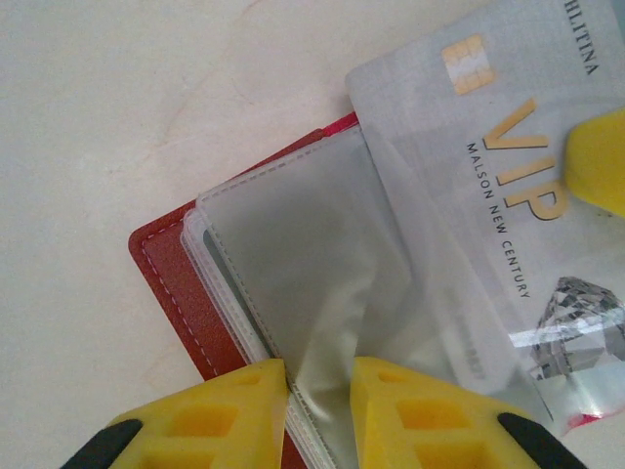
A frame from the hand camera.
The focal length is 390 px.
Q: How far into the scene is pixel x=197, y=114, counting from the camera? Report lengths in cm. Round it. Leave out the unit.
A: 10
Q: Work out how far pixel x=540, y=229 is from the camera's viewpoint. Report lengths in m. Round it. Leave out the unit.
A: 0.08
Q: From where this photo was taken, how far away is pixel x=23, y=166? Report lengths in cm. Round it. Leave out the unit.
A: 10
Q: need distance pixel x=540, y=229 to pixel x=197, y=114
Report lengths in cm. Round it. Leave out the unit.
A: 9
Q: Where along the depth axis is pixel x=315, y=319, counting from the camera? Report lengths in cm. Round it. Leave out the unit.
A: 9
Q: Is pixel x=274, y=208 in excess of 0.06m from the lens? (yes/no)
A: Yes
